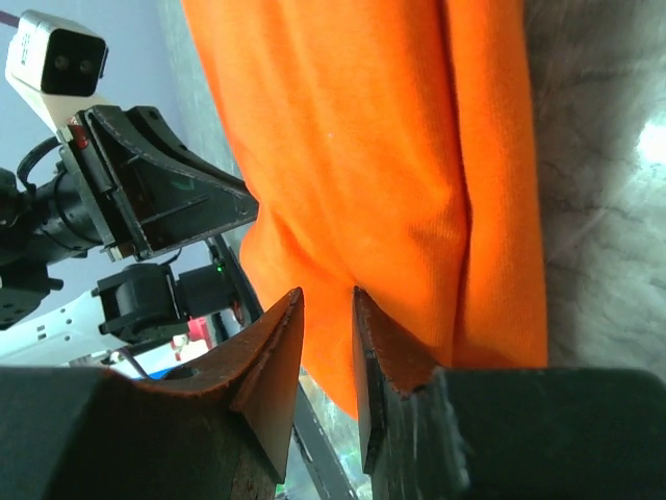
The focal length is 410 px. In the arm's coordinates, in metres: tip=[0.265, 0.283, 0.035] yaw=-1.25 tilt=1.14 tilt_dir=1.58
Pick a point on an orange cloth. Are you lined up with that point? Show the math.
Orange cloth: at (376, 115)
Where the gripper would land if it went straight down: (343, 293)
Error right in the picture: about 0.021 m
Error up in the picture: about 0.071 m
Picture right, in the arm's axes = (cos(yaw), sin(yaw)) = (cos(-1.25), sin(-1.25)) = (0.315, -0.949)
Picture up, in the arm's axes = (-sin(yaw), cos(yaw)) = (0.949, 0.315)
Move = error right * picture right + error up * picture up = 0.021 * (0.315, -0.949) + 0.071 * (0.949, 0.315) = (0.074, 0.002) m
Goal = tip + move = (0.265, 0.283) + (0.074, 0.002) = (0.339, 0.285) m
Distance to move = sqrt(0.074^2 + 0.002^2) = 0.074 m
Lined up (within 0.02 m)? 0.074 >= 0.02, so no
